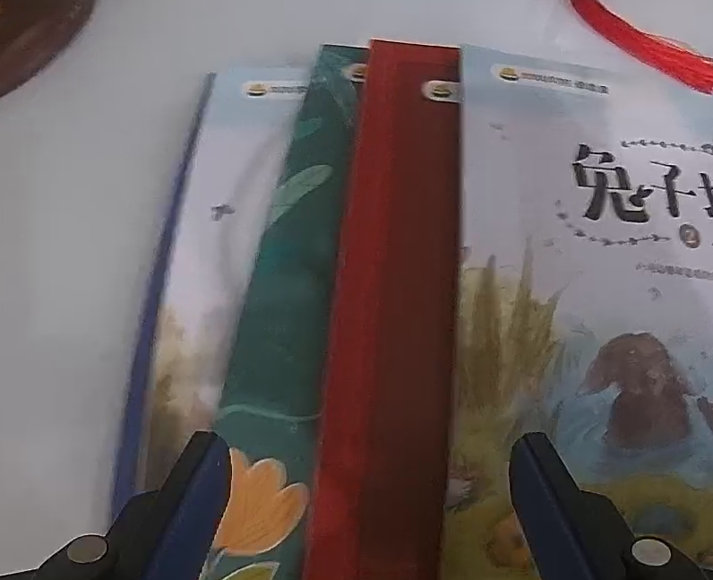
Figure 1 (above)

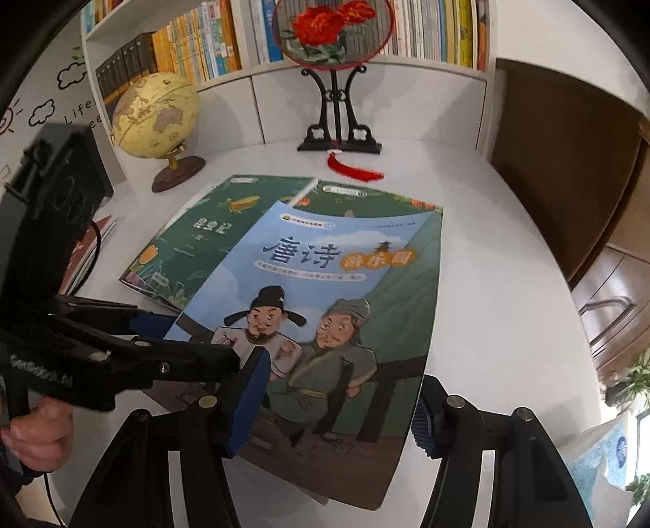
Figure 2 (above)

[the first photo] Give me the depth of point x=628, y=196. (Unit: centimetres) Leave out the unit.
18.4
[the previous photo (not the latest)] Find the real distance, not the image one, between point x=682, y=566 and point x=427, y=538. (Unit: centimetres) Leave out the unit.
8.7
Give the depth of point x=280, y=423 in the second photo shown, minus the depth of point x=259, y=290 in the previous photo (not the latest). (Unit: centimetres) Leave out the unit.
-7.1
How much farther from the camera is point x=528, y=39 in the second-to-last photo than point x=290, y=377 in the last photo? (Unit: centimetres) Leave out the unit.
13.0
